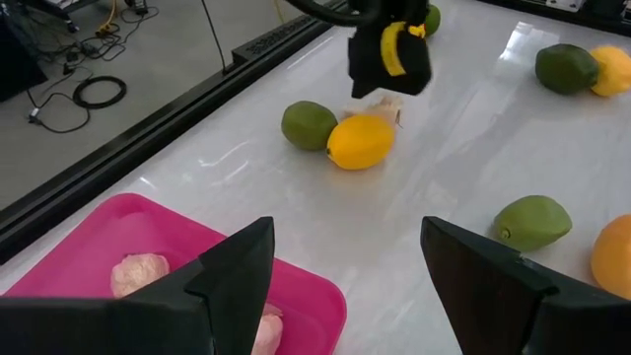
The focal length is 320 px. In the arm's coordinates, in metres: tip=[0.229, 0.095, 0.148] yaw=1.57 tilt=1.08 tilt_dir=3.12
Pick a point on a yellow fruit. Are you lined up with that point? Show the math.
Yellow fruit: at (362, 136)
Where the gripper would land if it went straight down: (330, 336)
Offset right in the picture ≈ 0.035 m
Offset up in the picture ≈ 0.178 m
Picture right, in the arm's axes = (cos(yaw), sin(yaw)) = (cos(1.57), sin(1.57)) = (0.001, 1.000)
Picture up, in the arm's axes = (-sin(yaw), cos(yaw)) = (-1.000, 0.001)
Move = offset right * picture right + offset up * picture up = 0.035 * (0.001, 1.000) + 0.178 * (-1.000, 0.001) = (-0.178, 0.035) m
New position = tip + move = (0.229, 0.095) + (-0.178, 0.035) = (0.051, 0.130) m
Length of the move = sqrt((-0.178)^2 + 0.035^2) = 0.181 m
Lined up (within 0.02 m)? 0.181 >= 0.02, so no
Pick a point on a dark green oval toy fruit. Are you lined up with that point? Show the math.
Dark green oval toy fruit: at (566, 65)
Where the gripper would land if it went straight down: (330, 336)
Offset right in the picture ≈ 0.300 m
Offset up in the picture ≈ 0.309 m
Picture right, in the arm's axes = (cos(yaw), sin(yaw)) = (cos(1.57), sin(1.57)) = (0.001, 1.000)
Picture up, in the arm's axes = (-sin(yaw), cos(yaw)) = (-1.000, 0.001)
Move = offset right * picture right + offset up * picture up = 0.300 * (0.001, 1.000) + 0.309 * (-1.000, 0.001) = (-0.309, 0.300) m
New position = tip + move = (0.229, 0.095) + (-0.309, 0.300) = (-0.080, 0.395) m
Length of the move = sqrt((-0.309)^2 + 0.300^2) = 0.431 m
Lined up (within 0.02 m)? 0.431 >= 0.02, so no
